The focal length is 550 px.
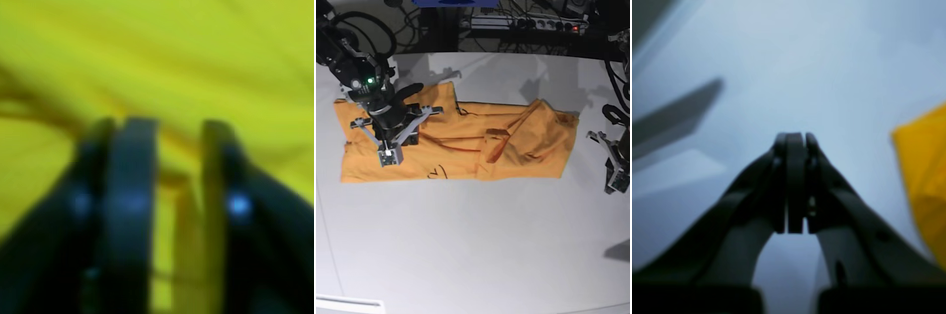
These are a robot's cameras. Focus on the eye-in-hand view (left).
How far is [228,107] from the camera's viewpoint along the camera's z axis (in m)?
0.156

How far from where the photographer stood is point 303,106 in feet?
0.508

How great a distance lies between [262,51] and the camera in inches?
6.24

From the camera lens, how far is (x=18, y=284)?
0.235ft

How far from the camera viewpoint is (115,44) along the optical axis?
0.163 meters

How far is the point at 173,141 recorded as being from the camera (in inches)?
6.13

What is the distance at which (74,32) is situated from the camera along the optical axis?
164 millimetres

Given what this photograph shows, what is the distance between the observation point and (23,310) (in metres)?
0.067

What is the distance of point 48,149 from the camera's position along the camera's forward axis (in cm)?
16.2
